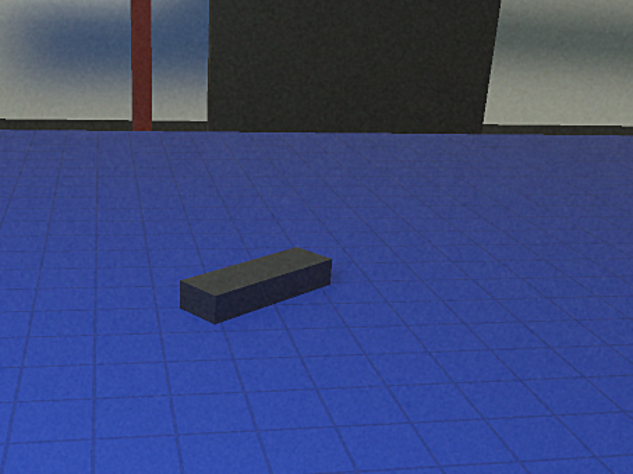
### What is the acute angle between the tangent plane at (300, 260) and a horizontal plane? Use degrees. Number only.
1

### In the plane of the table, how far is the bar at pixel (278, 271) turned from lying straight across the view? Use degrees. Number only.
49

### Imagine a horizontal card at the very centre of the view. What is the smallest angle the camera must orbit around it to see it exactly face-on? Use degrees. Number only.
72

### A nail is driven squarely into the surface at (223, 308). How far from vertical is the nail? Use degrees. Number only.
90

